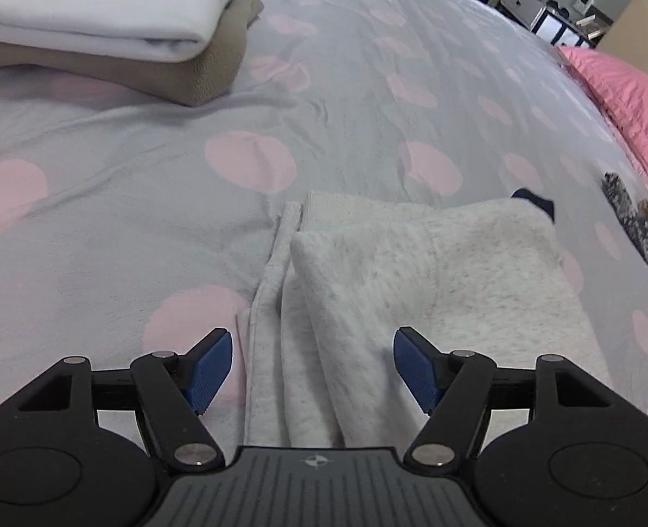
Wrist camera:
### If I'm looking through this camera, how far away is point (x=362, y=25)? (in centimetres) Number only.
57.3

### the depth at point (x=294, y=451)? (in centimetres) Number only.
6.3

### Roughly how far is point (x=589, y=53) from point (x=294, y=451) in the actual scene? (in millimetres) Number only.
1529

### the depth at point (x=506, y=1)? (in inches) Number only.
66.7

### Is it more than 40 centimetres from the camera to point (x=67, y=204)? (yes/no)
No

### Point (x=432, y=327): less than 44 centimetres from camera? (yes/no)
Yes

